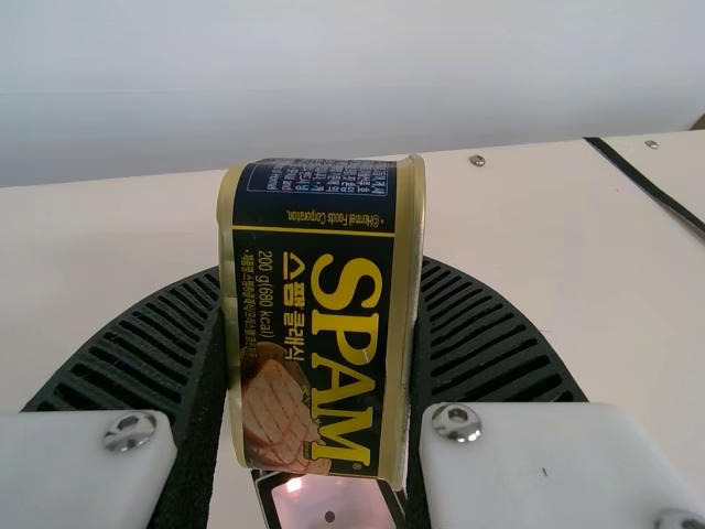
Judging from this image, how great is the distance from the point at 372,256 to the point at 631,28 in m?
0.51

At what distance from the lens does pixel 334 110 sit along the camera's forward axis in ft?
1.21

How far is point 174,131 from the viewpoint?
1.059 feet

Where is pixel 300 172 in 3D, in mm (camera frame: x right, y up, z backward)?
(-12, 20, -102)

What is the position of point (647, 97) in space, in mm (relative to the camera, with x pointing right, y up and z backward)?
(369, 201, -533)

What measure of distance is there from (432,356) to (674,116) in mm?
691

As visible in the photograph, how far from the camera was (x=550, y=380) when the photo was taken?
0.271 ft

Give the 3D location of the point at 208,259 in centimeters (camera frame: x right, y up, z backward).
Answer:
(-8.6, -0.1, -25.8)

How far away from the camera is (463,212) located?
33.2 centimetres

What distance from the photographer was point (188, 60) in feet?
0.95

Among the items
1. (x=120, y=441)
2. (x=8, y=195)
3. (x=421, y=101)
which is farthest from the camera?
(x=421, y=101)

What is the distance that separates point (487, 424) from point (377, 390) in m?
0.04

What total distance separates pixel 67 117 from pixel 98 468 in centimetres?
29.8

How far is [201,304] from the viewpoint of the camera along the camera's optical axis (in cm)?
10.6

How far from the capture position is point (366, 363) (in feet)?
0.34

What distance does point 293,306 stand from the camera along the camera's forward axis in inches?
4.02

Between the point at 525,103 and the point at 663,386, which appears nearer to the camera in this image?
the point at 663,386

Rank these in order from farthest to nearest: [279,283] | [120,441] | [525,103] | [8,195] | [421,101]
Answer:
[525,103]
[421,101]
[8,195]
[279,283]
[120,441]

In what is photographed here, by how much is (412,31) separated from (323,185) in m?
0.30

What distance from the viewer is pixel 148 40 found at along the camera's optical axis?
10.63 inches

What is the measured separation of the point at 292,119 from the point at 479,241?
182mm

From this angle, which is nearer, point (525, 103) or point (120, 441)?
point (120, 441)

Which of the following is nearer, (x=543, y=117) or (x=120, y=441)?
(x=120, y=441)
